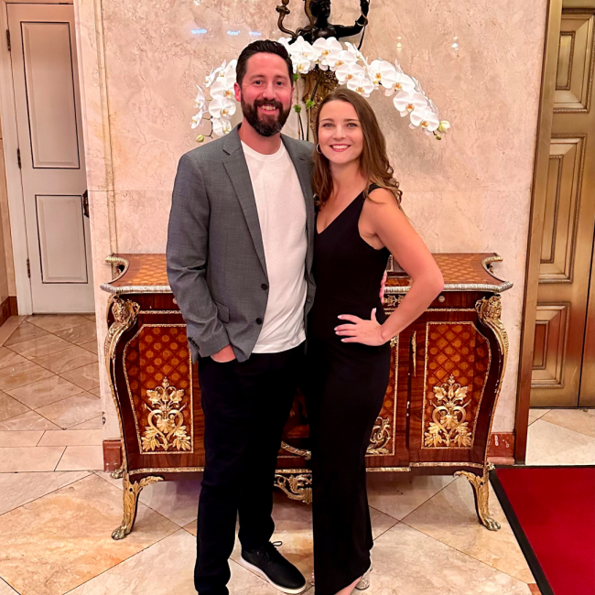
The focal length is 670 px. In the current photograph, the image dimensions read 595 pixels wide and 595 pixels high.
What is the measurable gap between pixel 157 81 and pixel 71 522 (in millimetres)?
1808

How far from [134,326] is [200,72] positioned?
1.08 metres

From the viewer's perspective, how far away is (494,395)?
2.56 m

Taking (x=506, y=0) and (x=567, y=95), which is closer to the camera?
(x=506, y=0)

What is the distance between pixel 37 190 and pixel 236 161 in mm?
3932

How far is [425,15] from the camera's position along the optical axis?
8.96 feet

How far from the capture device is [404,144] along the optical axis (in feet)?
9.32

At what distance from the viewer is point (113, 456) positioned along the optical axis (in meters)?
3.07

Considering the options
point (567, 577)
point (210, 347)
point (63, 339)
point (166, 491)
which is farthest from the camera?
point (63, 339)

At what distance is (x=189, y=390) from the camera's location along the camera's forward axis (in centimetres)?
255

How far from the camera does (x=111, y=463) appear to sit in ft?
10.1

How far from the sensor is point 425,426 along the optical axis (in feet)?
8.60

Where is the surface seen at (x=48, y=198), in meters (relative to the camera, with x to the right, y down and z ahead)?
(-1.98, -0.79, 5.33)

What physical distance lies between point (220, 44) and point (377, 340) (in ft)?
4.88

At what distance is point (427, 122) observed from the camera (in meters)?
2.50

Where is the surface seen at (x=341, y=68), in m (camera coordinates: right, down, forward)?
(0.16, -0.82, 2.40)

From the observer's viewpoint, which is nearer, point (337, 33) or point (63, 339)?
point (337, 33)

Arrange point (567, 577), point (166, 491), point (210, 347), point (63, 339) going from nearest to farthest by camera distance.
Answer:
point (210, 347), point (567, 577), point (166, 491), point (63, 339)

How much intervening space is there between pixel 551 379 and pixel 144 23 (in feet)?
9.00

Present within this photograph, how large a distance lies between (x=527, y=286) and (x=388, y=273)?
2.56ft

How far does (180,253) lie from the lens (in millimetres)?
1882

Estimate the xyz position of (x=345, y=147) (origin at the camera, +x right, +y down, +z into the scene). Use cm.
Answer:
(13, -41, 186)

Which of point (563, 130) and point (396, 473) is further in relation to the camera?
point (563, 130)
